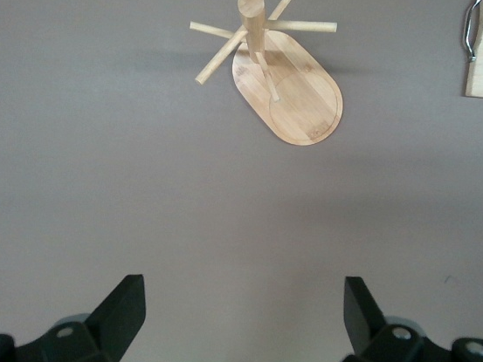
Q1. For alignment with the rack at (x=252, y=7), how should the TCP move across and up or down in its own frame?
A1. 2 mm to the left, then 195 mm up

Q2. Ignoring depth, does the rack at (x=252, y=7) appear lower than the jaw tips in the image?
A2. no

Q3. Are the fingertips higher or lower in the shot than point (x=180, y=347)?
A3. higher

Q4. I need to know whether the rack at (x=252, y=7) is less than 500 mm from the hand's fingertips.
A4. yes

